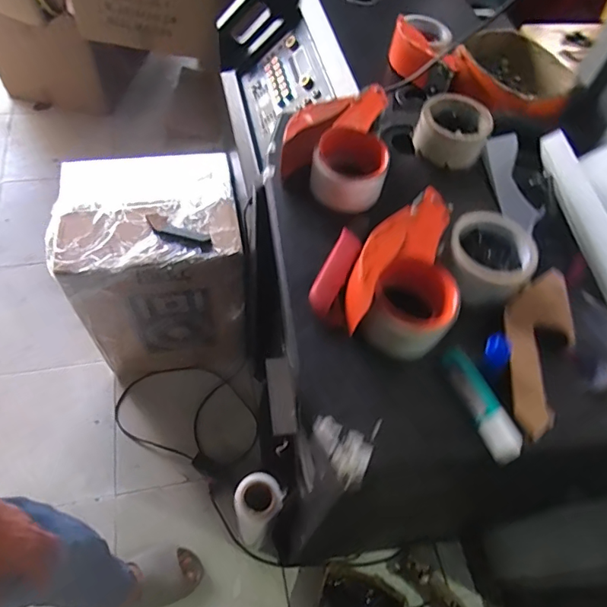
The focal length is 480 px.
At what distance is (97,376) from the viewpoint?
1.448 metres

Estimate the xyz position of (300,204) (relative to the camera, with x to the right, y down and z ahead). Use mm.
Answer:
(-3, -119, 577)

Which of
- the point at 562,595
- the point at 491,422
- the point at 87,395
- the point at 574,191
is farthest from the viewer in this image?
the point at 87,395

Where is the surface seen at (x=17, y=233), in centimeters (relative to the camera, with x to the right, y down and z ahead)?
(-103.1, -25.3, 172.7)

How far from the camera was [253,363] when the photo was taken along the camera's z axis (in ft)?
4.845

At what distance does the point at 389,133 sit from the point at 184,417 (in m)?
1.042

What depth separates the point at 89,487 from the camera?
1298mm

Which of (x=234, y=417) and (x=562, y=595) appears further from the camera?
(x=234, y=417)

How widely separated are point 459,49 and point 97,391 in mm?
1276

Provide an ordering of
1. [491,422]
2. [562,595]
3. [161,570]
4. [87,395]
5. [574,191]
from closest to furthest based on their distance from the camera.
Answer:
1. [491,422]
2. [574,191]
3. [562,595]
4. [161,570]
5. [87,395]

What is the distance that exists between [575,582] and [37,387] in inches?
57.09

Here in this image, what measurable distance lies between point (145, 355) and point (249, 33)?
2.850 feet

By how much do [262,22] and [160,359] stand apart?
3.004ft

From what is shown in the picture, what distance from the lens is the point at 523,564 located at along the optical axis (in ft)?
3.594

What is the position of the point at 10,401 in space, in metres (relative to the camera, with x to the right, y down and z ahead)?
(-0.849, 0.283, 1.389)

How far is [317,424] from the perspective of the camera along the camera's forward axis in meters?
0.433

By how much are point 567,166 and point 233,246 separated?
0.664 metres

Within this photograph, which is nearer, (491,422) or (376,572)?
(491,422)

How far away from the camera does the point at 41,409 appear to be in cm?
138.8

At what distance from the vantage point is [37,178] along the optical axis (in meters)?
1.801

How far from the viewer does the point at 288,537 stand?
123.2cm

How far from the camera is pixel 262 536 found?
124.0 centimetres

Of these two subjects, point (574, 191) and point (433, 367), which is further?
point (574, 191)
